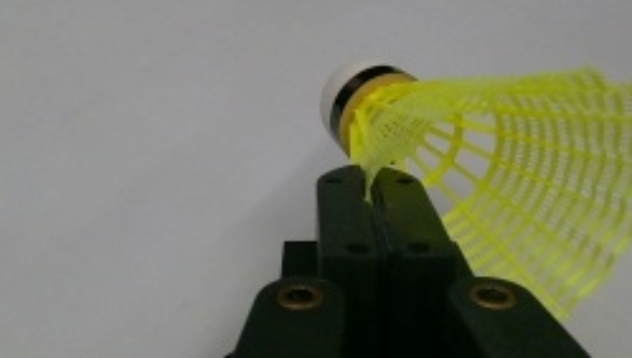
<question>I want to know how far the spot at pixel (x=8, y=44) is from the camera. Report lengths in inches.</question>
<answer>10.3</answer>
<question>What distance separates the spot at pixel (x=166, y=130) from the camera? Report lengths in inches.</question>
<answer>8.7</answer>
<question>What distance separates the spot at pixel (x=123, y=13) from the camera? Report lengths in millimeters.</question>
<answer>277</answer>
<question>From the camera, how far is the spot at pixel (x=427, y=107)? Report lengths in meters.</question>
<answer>0.106</answer>
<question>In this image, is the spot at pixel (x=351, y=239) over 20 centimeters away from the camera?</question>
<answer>no</answer>
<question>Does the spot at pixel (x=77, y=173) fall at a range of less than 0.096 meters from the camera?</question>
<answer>no</answer>
